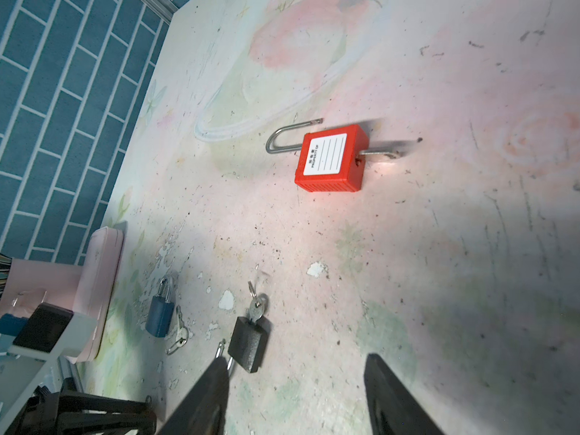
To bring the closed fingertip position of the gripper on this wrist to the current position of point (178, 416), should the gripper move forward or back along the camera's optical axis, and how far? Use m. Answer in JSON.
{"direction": "back", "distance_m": 0.028}

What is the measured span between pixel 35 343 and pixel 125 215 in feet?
1.00

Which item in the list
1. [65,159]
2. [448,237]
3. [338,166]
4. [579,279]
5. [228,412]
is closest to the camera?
[579,279]

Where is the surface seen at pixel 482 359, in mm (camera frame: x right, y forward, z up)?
(90, 111, -62)

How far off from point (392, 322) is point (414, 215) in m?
0.06

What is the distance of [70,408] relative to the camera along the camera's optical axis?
224mm

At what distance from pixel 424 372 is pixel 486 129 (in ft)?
0.42

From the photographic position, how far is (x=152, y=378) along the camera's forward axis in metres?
0.28

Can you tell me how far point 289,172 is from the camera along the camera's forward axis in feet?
0.73

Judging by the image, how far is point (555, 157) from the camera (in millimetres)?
114

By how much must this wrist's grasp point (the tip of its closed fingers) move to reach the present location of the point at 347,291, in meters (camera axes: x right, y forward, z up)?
(0.038, 0.067, 0.008)

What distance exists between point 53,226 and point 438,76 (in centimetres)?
72.7

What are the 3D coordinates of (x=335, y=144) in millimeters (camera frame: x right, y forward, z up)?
(32, 171, 46)

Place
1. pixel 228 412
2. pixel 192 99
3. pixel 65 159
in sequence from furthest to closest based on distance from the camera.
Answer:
pixel 65 159, pixel 192 99, pixel 228 412

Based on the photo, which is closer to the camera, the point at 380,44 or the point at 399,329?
the point at 399,329

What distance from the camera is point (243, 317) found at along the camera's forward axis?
0.20 meters

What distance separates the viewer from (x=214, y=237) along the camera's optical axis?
0.878 ft

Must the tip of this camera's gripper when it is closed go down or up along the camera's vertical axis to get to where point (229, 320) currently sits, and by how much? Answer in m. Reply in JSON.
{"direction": "down", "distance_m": 0.034}

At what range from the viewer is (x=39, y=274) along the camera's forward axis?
0.41 metres

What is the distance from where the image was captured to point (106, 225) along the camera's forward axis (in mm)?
522

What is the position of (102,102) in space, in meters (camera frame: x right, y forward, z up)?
(-0.425, 0.572, 0.244)

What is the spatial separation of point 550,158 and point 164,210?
396 mm

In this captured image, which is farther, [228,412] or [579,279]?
[228,412]

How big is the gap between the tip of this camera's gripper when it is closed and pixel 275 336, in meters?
0.10

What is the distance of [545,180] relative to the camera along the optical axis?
0.11m

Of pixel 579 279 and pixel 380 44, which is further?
pixel 380 44

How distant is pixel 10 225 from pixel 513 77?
77.0cm
